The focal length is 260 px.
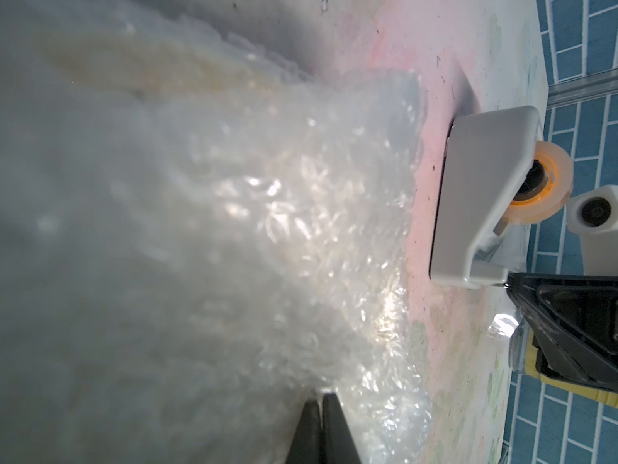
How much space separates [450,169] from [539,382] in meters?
0.624

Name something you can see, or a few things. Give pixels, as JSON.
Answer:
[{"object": "bubble wrap", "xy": [259, 221]}]

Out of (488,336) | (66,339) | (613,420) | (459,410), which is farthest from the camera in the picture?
(613,420)

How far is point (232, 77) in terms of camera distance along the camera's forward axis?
0.228 feet

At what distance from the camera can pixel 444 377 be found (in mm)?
224

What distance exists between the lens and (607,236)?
0.175m

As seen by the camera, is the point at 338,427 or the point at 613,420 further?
the point at 613,420

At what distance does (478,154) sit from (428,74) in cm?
6.0

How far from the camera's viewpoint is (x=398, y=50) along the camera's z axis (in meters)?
0.127

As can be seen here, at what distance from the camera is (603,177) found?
488 millimetres

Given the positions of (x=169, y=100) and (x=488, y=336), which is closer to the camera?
(x=169, y=100)

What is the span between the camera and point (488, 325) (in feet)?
1.011

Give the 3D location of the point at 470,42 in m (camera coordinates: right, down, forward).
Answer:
(0.119, -0.130, 0.187)

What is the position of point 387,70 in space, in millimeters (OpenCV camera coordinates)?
(38, -71, 123)

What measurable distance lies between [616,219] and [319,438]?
239 millimetres

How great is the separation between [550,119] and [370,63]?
27.43 inches

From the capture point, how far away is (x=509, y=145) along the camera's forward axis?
0.517 ft

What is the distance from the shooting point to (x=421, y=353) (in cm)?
18.2
